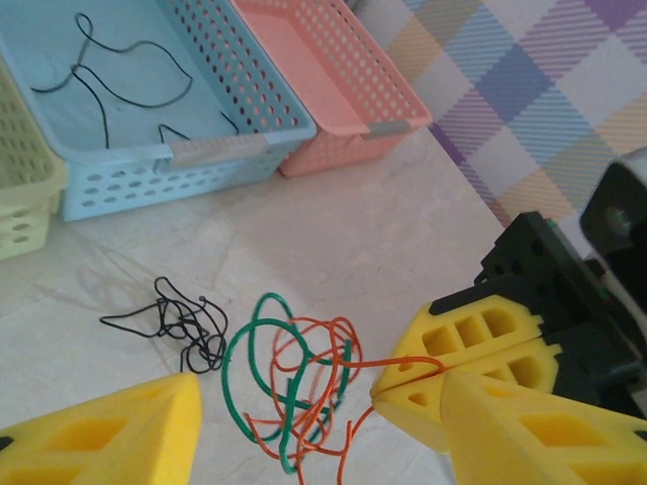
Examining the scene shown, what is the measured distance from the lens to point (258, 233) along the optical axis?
36.6 centimetres

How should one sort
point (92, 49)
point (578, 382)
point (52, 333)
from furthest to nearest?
point (92, 49) → point (52, 333) → point (578, 382)

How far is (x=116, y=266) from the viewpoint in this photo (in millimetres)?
283

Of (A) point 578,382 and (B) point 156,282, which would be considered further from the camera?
(B) point 156,282

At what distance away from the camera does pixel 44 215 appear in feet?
0.76

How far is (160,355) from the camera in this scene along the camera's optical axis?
26.8 cm

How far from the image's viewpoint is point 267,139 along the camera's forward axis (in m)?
0.31

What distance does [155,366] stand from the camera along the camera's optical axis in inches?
10.37

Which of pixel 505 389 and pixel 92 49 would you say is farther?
pixel 92 49

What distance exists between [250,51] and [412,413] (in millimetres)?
362

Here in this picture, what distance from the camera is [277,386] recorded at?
301mm

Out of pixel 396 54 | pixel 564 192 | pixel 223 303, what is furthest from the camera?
pixel 396 54

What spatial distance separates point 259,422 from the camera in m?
0.28

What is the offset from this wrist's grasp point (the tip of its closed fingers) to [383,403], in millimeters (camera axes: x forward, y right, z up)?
(49, 23, -22)

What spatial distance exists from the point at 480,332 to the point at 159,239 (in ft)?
0.82

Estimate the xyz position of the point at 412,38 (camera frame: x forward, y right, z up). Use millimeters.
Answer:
(719, 174, 374)

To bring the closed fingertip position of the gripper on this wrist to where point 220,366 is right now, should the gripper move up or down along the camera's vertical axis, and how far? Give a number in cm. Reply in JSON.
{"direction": "down", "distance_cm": 5.3}

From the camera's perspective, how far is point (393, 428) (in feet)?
1.09

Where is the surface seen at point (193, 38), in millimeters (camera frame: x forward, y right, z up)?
(427, -135, 222)

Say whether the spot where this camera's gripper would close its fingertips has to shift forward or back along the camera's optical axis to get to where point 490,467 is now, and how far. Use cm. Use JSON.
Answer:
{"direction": "back", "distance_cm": 2.4}

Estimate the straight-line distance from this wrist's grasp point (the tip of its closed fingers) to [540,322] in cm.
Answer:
9.4

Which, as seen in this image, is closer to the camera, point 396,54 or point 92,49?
point 92,49

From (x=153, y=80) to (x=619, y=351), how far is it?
0.42 meters

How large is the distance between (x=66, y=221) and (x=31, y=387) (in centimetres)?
11.4

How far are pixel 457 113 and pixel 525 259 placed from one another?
0.61m

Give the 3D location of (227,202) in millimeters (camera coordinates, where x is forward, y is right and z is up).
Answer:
(365, -83, 38)

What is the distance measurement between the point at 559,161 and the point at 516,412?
2.168ft
